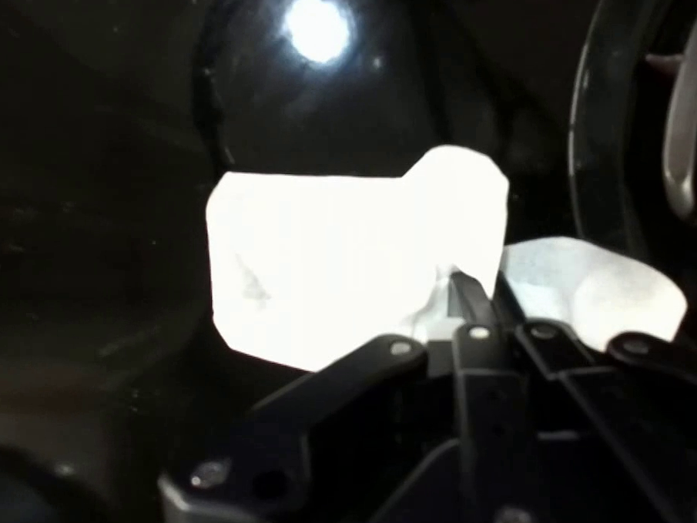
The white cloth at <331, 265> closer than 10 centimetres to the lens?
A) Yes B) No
B) No
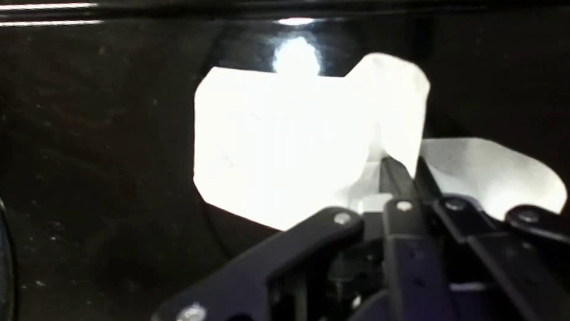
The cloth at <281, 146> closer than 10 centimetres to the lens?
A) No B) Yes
A) No
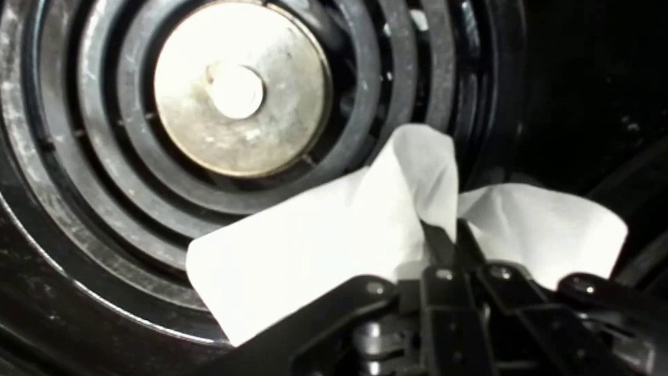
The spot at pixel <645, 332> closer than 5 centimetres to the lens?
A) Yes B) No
B) No
